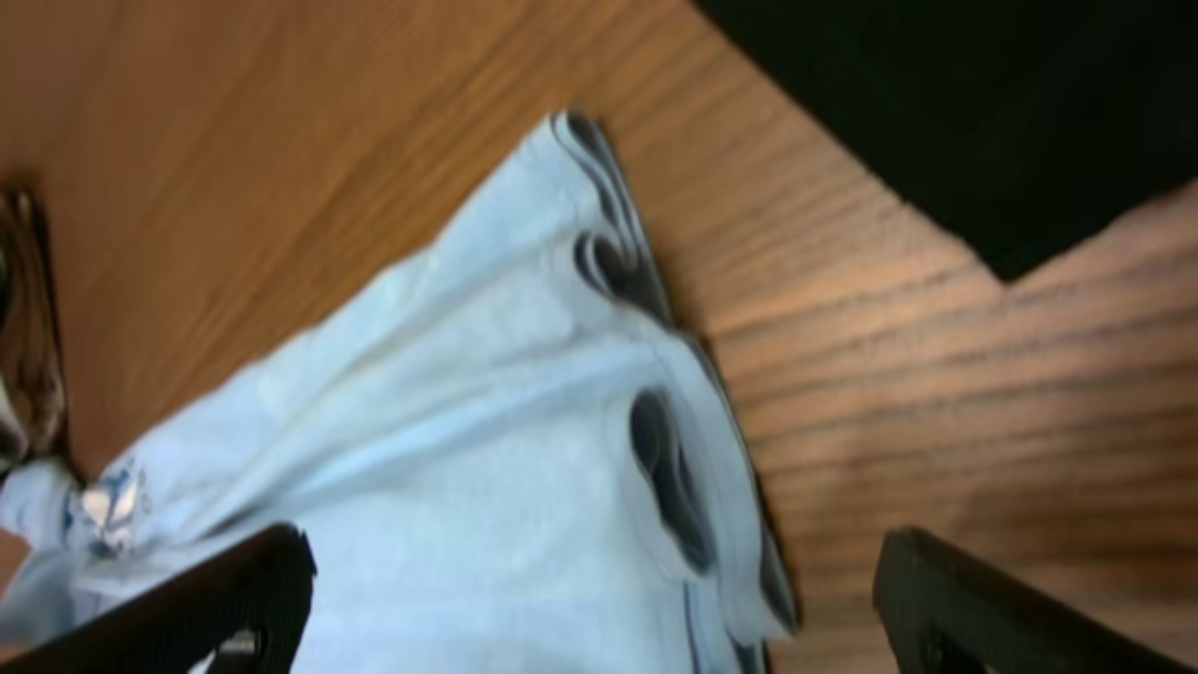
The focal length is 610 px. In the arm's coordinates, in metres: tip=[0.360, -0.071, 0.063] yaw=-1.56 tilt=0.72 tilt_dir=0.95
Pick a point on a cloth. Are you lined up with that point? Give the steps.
Cloth: pixel (483, 433)
Going straight down, the gripper lands at: (753, 470)
Error right in the image ~ -0.097 m
Error up in the image ~ -0.003 m
Image right, in the arm's axes = (cos(yaw), sin(yaw)) = (cos(-1.56), sin(-1.56)) = (0.011, -1.000)
Image up, in the arm's axes = (-sin(yaw), cos(yaw)) = (1.000, 0.011)
Move = error right * image right + error up * image up = -0.097 * (0.011, -1.000) + (-0.003) * (1.000, 0.011) = (-0.004, 0.097) m
Goal = tip + move = (0.360, -0.071) + (-0.004, 0.097) = (0.356, 0.026) m
Length of the move = sqrt((-0.004)**2 + 0.097**2) = 0.097 m
Lined up (within 0.02 m)? 0.097 >= 0.02, so no
